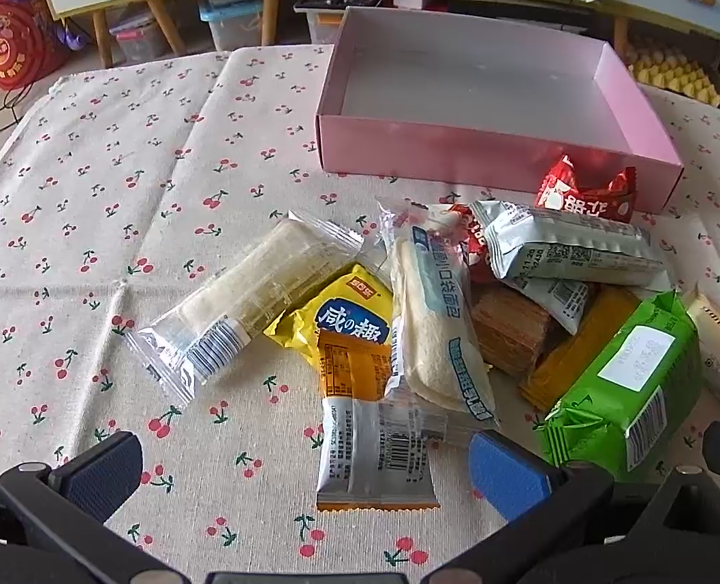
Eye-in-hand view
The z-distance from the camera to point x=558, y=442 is 18.1 cm.
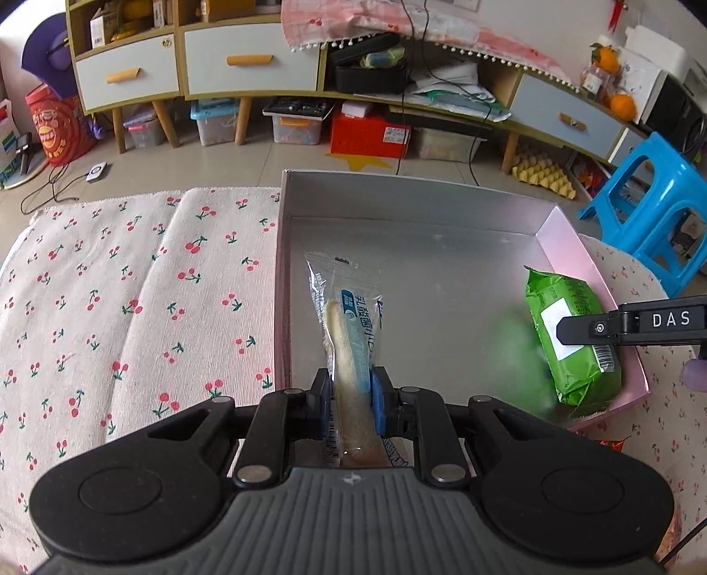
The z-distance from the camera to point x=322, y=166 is 85.9 cm.
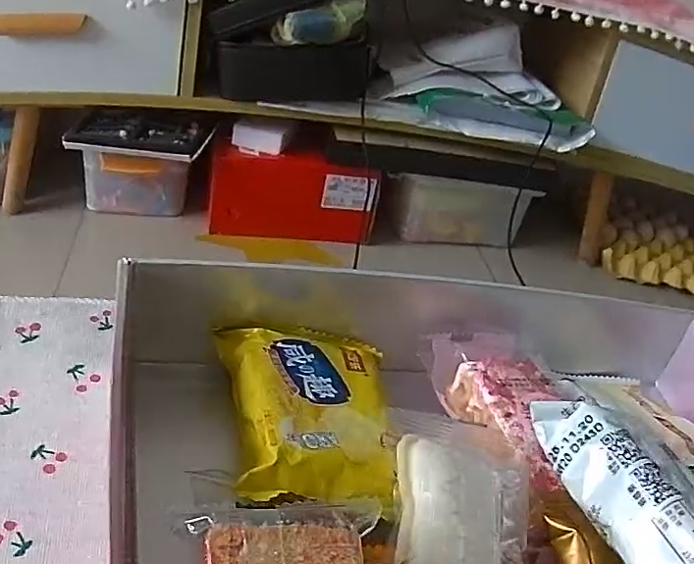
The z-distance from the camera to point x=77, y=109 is 94.0 cm.
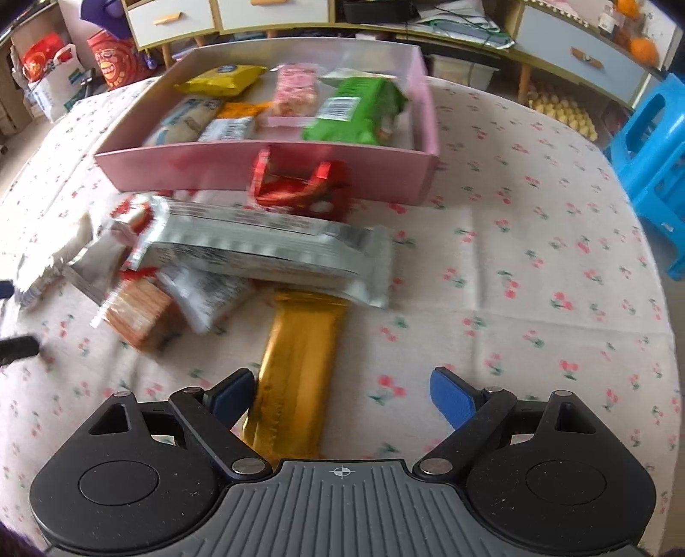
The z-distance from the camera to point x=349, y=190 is 17.2 cm.
